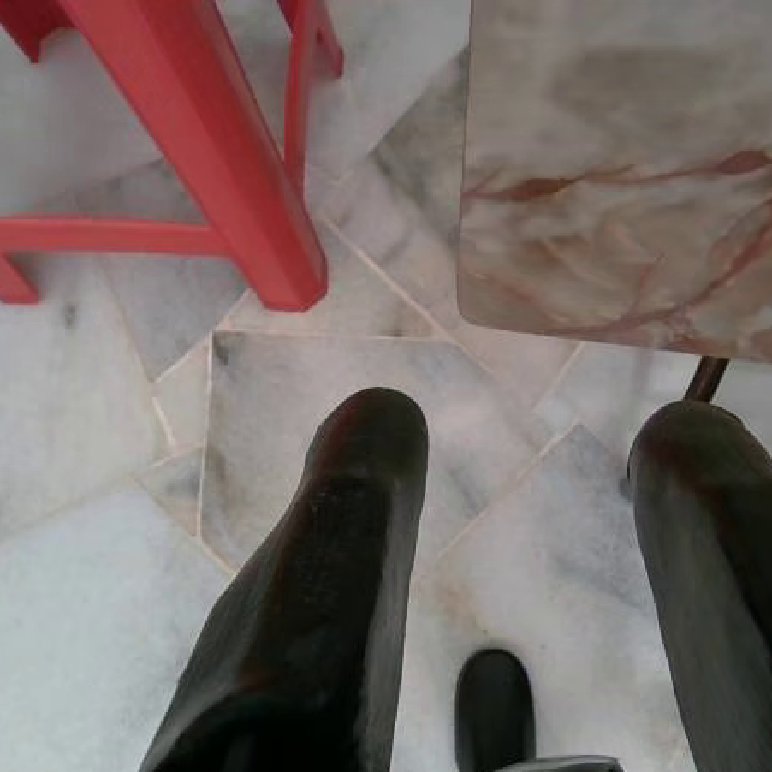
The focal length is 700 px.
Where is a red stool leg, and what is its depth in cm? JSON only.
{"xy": [165, 50], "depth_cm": 41.5}
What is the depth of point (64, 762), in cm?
60.1
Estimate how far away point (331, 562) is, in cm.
6.2
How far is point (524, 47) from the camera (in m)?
0.244
